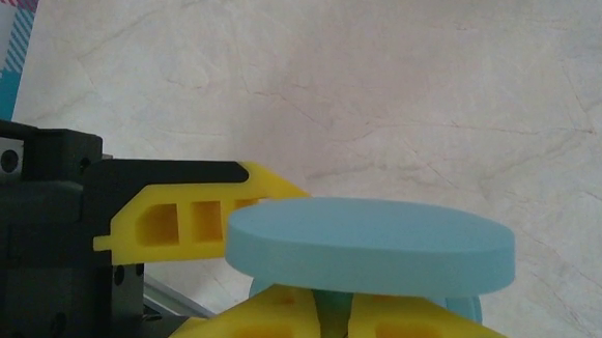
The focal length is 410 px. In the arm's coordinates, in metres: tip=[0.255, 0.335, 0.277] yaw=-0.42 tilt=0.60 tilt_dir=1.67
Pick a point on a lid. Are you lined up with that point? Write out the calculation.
Lid: at (368, 244)
Where the gripper would land if lowered vertically: (432, 203)
Gap right in the image ≈ 0.014 m, after correcting for the viewing angle (in raw pixels, the point is left of the landing spot)
Gap up in the image ≈ 0.017 m, after correcting for the viewing angle (in raw pixels, the point is below the landing spot)
Image right, in the arm's axes = (cos(yaw), sin(yaw)) = (cos(-0.42), sin(-0.42)) = (0.913, -0.408)
Image up, in the arm's axes = (-sin(yaw), cos(yaw)) = (0.408, 0.913)
Move = gap right × image right + gap up × image up = 0.014 × (0.913, -0.408) + 0.017 × (0.408, 0.913) = (0.020, 0.010) m
Target = tip + move = (0.255, 0.335) + (0.020, 0.010) = (0.275, 0.345) m
Length of the move = √(0.020² + 0.010²) = 0.022 m
Lined up (within 0.02 m)? 0.022 ≥ 0.02, so no
